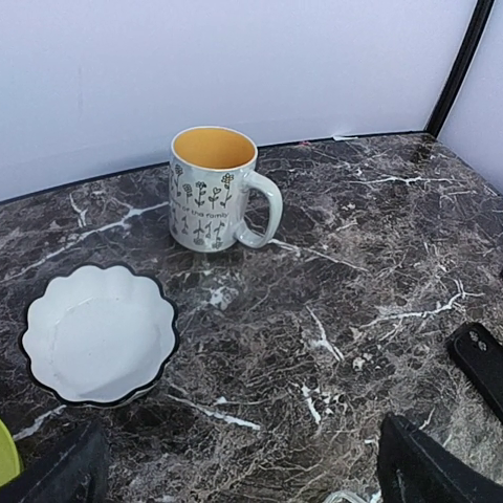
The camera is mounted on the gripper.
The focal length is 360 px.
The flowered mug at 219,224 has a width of 10.9cm.
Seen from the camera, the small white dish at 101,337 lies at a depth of 31.1cm.
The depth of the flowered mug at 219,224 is 37.3cm.
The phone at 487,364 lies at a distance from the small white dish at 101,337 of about 43.2cm.
